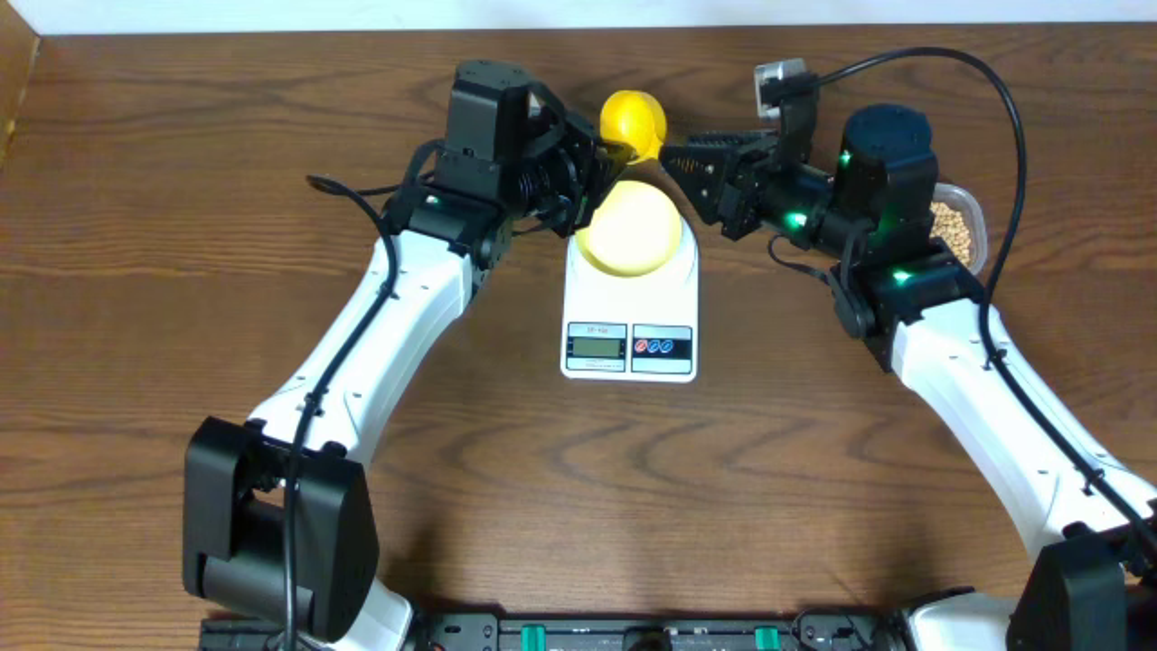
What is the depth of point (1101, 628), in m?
0.41
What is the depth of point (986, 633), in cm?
55.6
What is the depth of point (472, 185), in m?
0.61
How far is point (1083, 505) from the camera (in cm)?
43.0
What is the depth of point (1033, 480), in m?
0.45
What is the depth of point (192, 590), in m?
0.47
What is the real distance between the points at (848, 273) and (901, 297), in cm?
4.6
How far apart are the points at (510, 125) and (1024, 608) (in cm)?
44.8
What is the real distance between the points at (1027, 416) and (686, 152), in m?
0.33
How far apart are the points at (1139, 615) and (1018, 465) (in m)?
0.10
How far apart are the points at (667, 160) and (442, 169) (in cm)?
20.2
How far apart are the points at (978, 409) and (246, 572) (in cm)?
43.3
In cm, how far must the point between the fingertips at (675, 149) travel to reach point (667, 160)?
2.4
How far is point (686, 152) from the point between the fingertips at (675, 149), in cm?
3.8
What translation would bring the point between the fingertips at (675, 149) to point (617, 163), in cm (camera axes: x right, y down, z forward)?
-5.1, 1.3, -0.3
